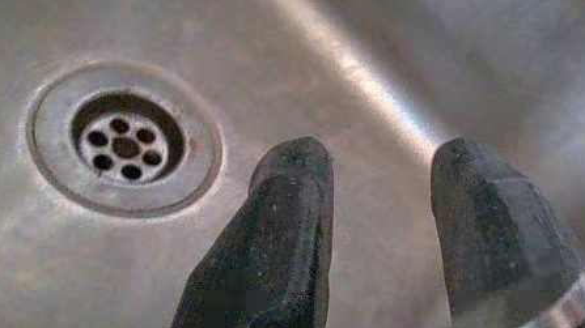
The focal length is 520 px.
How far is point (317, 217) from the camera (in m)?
0.07
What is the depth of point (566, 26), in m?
0.25
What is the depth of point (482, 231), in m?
0.07
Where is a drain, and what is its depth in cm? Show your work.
Pixel: (119, 137)
Edges: (45, 94), (202, 190)
Apparent span = √((202 - 45)² + (190 - 94)²) = 184 px
True span ≈ 8.8 cm
Distance = focal length · true span / apparent span = 520 · 8.8 / 184 = 24.9 cm
